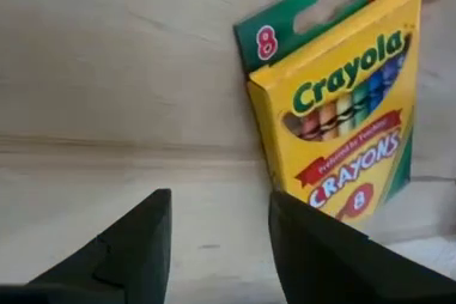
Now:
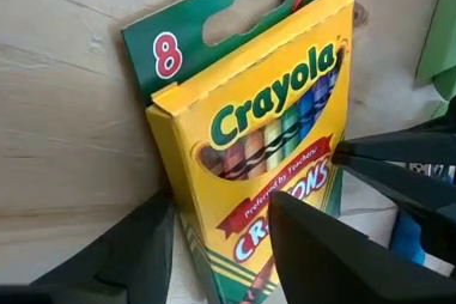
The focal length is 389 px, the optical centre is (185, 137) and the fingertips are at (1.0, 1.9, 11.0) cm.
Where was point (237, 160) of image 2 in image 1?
[313, 125]
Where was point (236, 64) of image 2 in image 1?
[316, 49]
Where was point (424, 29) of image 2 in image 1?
out of view
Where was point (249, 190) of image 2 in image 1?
[323, 151]
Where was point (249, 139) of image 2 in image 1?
[324, 109]
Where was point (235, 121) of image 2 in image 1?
[312, 94]
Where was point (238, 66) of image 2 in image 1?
[317, 51]
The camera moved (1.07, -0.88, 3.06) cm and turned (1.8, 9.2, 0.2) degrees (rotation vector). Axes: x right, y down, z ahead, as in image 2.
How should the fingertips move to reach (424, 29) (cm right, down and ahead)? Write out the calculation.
Same point in image 1: out of view, so can't triangulate
Depth ≈ 16.8 cm
Right of the camera ≈ 10.5 cm
Down from the camera ≈ -4.8 cm
Offset = (right, down, depth) - fingertips = (10.5, -4.8, 16.8) - (1.0, 1.9, 11.0) = (9.5, -6.7, 5.8) cm
Is that point where the fingertips would close? no
